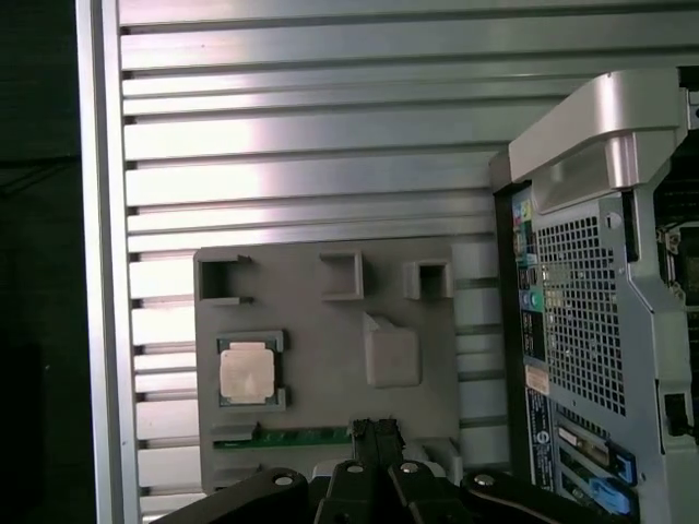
How far back from the lens is the spot at x=338, y=320? Use m. about 0.365 m
How far back from the lens is the spot at x=27, y=64? Use m. about 1.231 m
How far back from the lens is the spot at x=496, y=428? Use m. about 0.370 m
How far back from the lens is the spot at x=589, y=207? Use m. about 0.251 m
How far back from the lens is the spot at x=182, y=269? Use m. about 0.371 m
How far back from the lens is the spot at x=342, y=360? Use m. about 0.364 m
